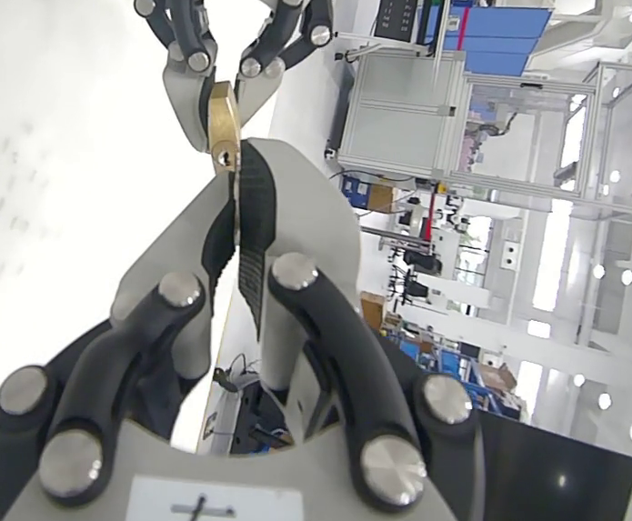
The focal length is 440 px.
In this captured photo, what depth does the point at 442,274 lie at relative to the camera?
6146 mm

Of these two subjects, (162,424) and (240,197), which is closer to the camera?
(162,424)

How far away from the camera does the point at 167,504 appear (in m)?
0.060

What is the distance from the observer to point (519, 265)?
6004 millimetres

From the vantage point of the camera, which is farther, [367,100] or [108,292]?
[367,100]

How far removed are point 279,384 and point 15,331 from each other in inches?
10.16

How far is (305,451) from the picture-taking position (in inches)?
2.74

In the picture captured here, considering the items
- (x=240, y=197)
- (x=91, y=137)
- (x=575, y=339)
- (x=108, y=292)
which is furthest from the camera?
(x=575, y=339)

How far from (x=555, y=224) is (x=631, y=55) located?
2019 millimetres

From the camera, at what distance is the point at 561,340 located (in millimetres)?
5832

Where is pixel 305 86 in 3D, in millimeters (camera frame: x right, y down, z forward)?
(-45, -1143, 2810)

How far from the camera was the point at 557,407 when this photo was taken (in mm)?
6006

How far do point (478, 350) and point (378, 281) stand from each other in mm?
1382

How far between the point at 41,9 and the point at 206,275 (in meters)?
0.239

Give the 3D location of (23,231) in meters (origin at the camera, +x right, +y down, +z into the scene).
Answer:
(-0.186, -0.014, 0.250)

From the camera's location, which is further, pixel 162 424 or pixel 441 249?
pixel 441 249

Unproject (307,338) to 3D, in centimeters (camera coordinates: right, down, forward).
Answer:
(-0.2, 1.4, 8.7)

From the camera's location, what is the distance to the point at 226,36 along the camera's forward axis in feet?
1.352

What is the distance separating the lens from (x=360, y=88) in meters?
3.581

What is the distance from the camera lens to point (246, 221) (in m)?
0.112

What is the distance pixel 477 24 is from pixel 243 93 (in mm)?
4155

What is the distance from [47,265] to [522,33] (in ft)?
13.965

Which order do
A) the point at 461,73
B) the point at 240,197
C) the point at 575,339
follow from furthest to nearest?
the point at 575,339, the point at 461,73, the point at 240,197
